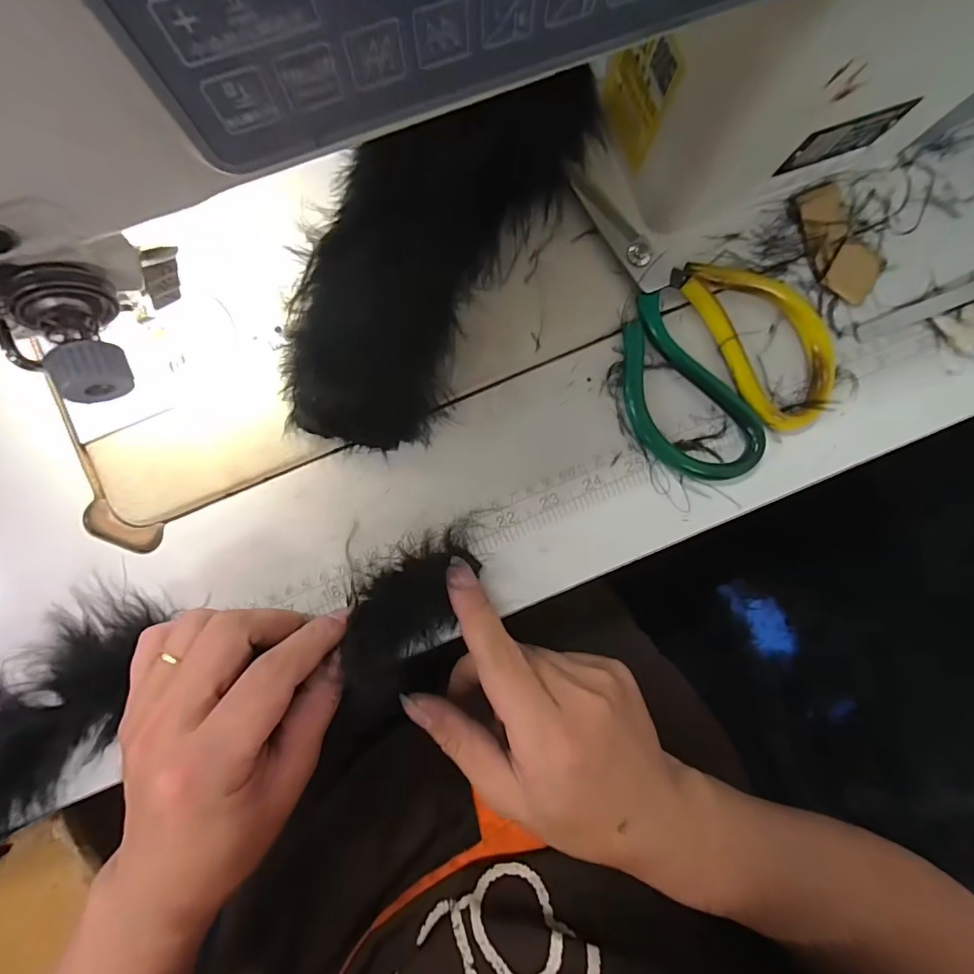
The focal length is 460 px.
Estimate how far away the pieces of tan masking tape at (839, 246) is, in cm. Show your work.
Edge pixels: (800, 192), (865, 299)
True span ≈ 7.0 cm
Apparent span = √((865 − 800)² + (299 − 192)²) = 125 px
Depth = focal length × true span ÷ apparent span = 460 × 7.0 ÷ 125 = 25.8 cm
